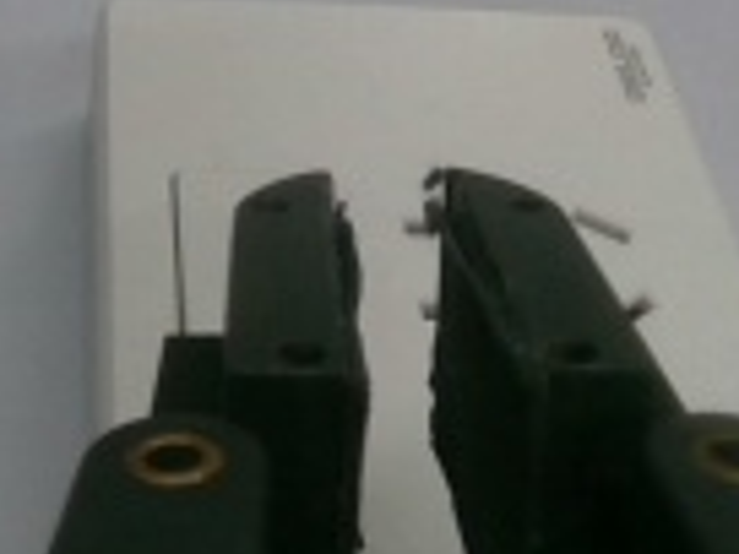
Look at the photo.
Quick one: depth of the point at column 567, row 545? (in inches)
approximately 3.1 inches
From where this photo was taken, how far away is the point at column 19, row 8? (in inches)
approximately 7.7 inches
Which one is farther, camera-wise: the point at column 62, row 361 or the point at column 589, row 285?
the point at column 62, row 361
Now find how far the point at column 19, row 8 is from the point at column 567, row 545. (in inches)
approximately 6.0 inches
What depth would a depth sensor at the camera report for the point at column 633, row 257? (in inches)
approximately 6.3 inches
What's the camera depth reading for the point at column 29, row 469? (in inches)
approximately 5.9 inches
Is the point at column 192, row 252 less than 2 inches from the camera? (yes/no)
no
